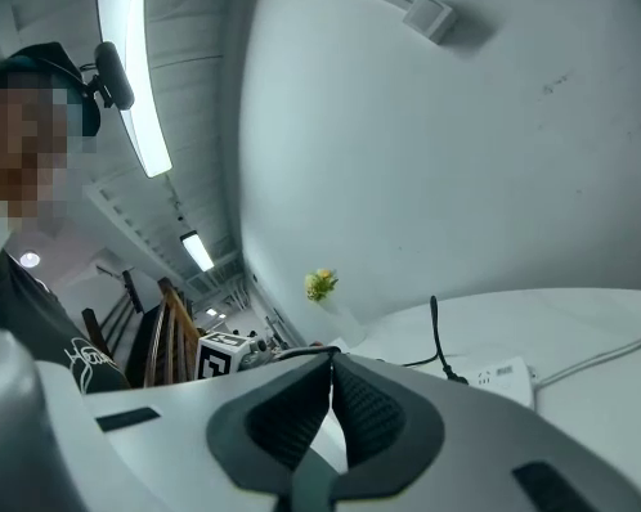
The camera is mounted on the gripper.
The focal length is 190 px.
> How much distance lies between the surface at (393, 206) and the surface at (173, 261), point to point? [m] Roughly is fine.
Approximately 3.22 m.
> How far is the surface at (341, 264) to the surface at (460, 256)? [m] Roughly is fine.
Approximately 0.58 m.
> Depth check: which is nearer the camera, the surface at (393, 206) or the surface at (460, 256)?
The surface at (460, 256).
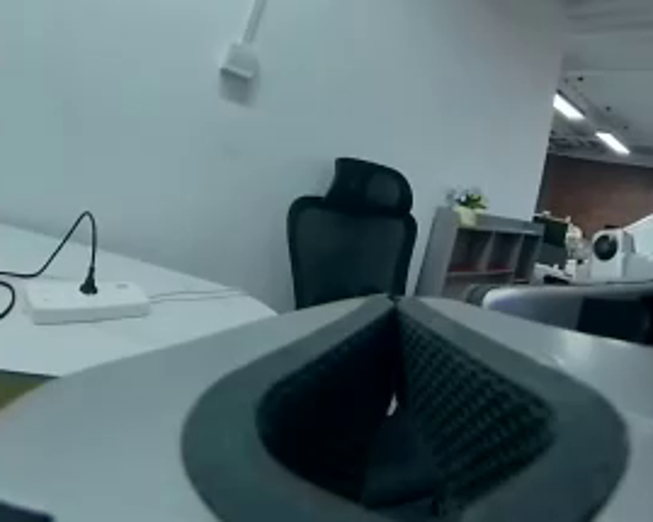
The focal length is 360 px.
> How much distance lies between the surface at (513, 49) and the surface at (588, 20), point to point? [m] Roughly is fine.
Approximately 1.12 m.
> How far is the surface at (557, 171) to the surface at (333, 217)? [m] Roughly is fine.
Approximately 4.67 m.
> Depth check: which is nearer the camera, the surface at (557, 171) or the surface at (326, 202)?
The surface at (326, 202).
